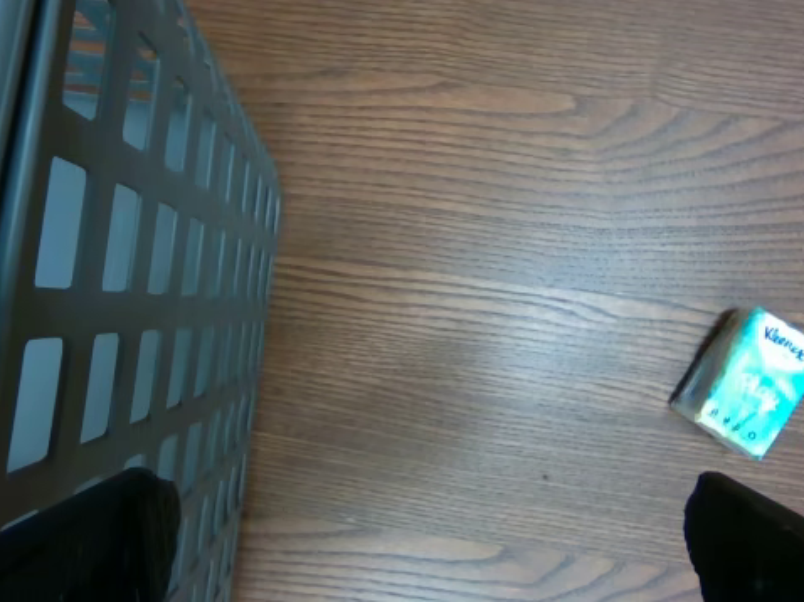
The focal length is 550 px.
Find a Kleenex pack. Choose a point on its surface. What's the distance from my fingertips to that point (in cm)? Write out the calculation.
Where the fingertips would meet: pixel (421, 494), depth ≈ 9.5 cm
Kleenex pack: pixel (752, 375), depth ≈ 30.6 cm
Forward = object depth - fingertip depth = 30.6 - 9.5 = 21.1 cm
Right of the fingertips ≈ 18.5 cm
Down from the fingertips ≈ 0.9 cm
Total distance = sqrt(forward^2 + right^2 + down^2) = sqrt(21.1^2 + 18.5^2 + 0.9^2) = 28.1 cm
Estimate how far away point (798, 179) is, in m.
0.34
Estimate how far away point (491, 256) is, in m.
0.34
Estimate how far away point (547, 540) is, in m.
0.34
